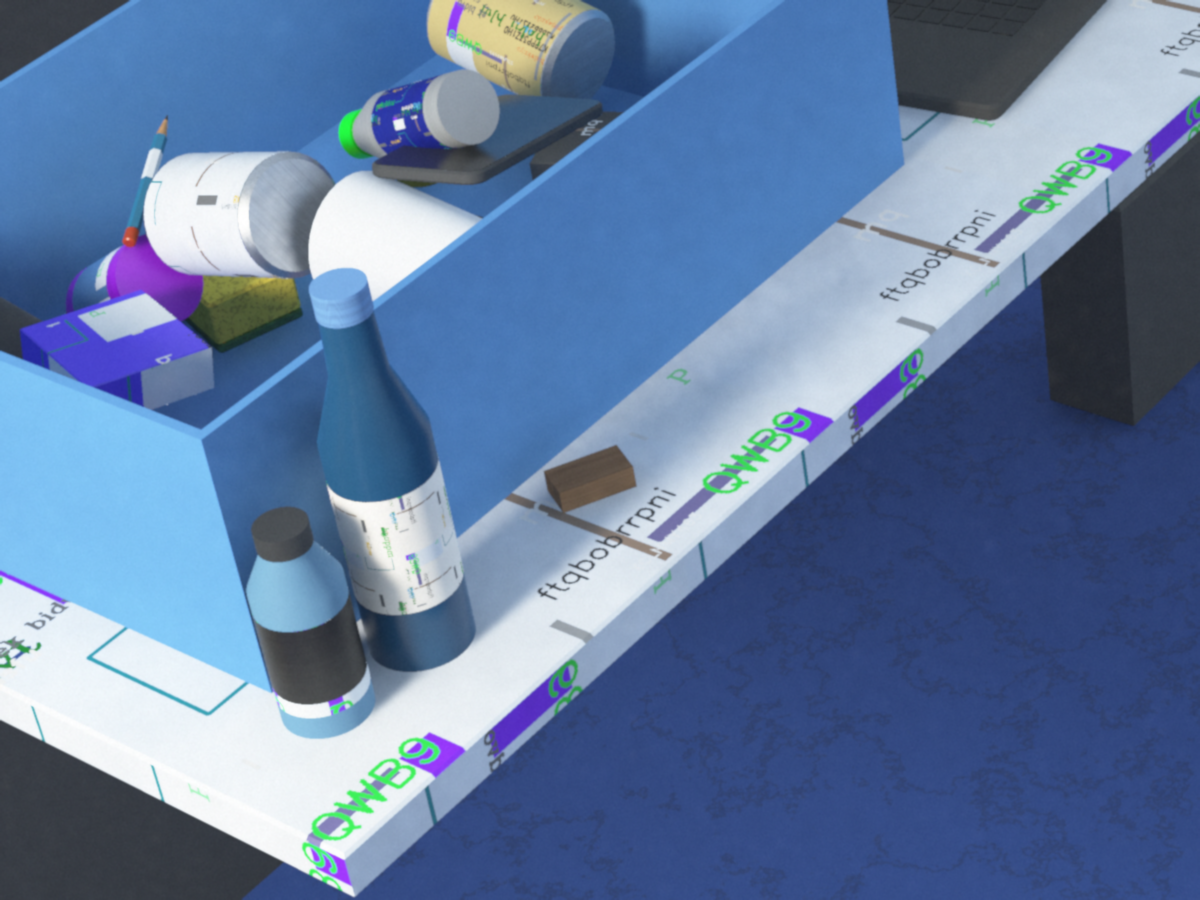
The distance between the lens and pixel (585, 619) is 1.68 metres.
In this image, the depth of the can at (236, 213) is roughly 1.79 metres.
From the viewpoint of this photo, the bottle at (423, 116) is 1.82 metres away.
The estimated depth of pixel (822, 179) from the camera is 1.95 metres.
Seen from the camera, pixel (1110, 466) lies at a depth of 3.18 metres.
Seen from the camera, pixel (618, 180) lies at a depth of 1.79 metres.
